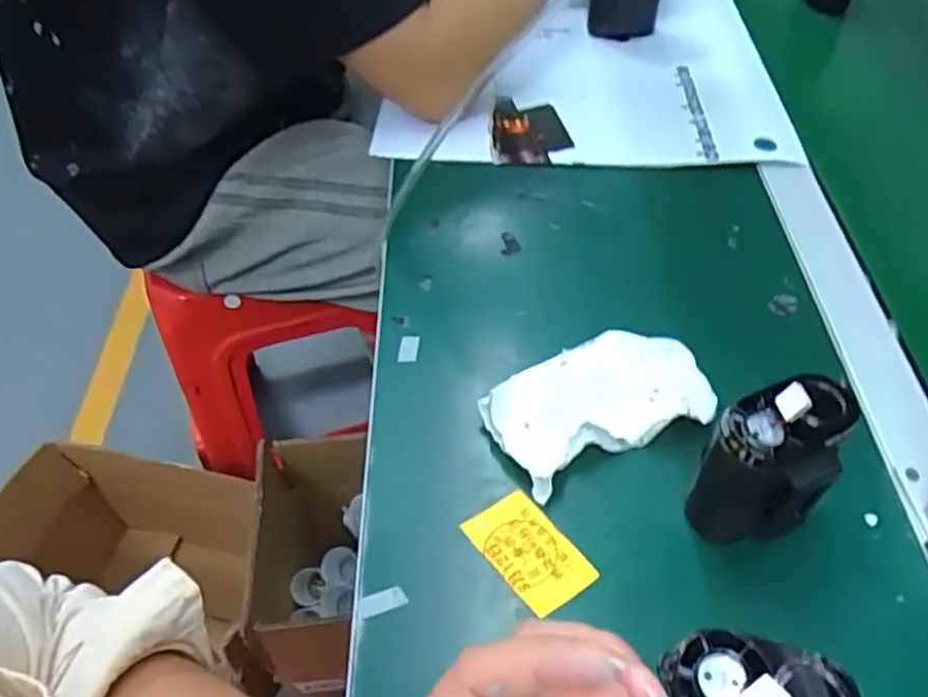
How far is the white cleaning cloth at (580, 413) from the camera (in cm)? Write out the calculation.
Endpoints: (503, 452), (695, 357)
True size ≈ 12.6 cm
Size in pixels = sqrt((695 - 503)^2 + (452 - 357)^2) = 214 px
Focal length ≈ 730 px
Distance = focal length * true size / size in pixels = 730 * 12.6 / 214 = 43.0 cm
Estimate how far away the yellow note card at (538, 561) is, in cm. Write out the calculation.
Endpoints: (489, 506), (572, 600)
True size ≈ 6.5 cm
Size in pixels = sqrt((572 - 489)^2 + (600 - 506)^2) = 125 px
Distance = focal length * true size / size in pixels = 730 * 6.5 / 125 = 38.0 cm
